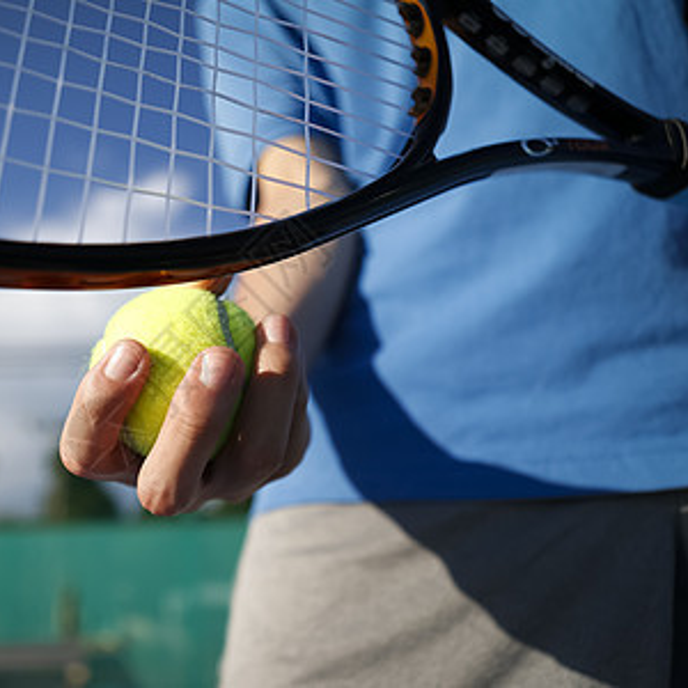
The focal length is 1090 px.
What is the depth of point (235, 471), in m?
0.43
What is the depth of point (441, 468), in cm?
54.4
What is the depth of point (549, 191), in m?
0.57
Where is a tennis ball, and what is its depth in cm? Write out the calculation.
Location: (173, 347)
Endpoints: (122, 439), (209, 292)
Size in the image = √((209 - 122)² + (439 - 292)²) = 171 px
Physical size ≈ 6.6 cm
Distance from the camera = focal length · physical size / size in the image = 1090 · 6.6 / 171 = 42.1 cm
